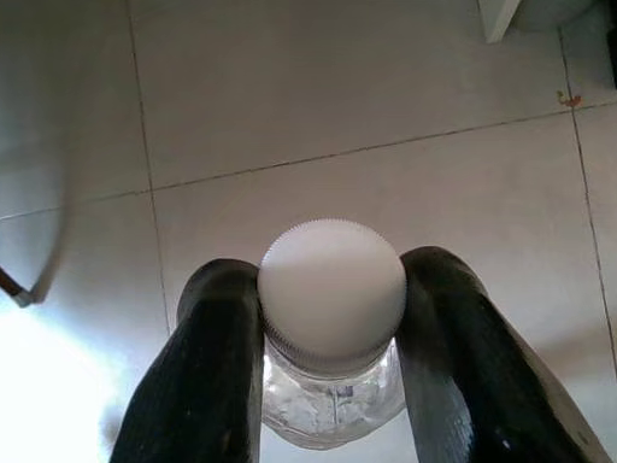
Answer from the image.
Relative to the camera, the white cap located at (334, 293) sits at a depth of 3.4 inches.
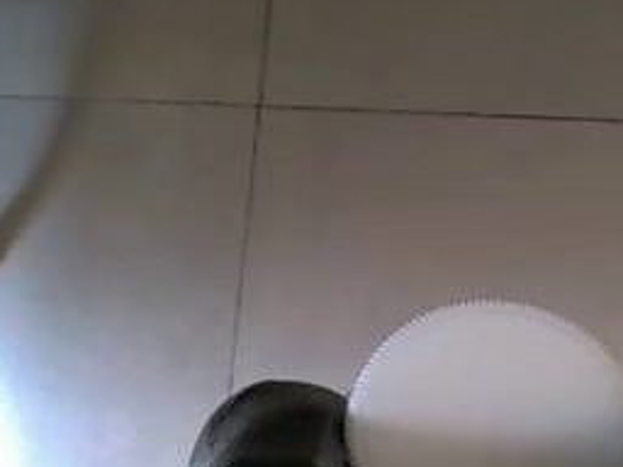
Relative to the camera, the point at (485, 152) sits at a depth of 28.3 inches.
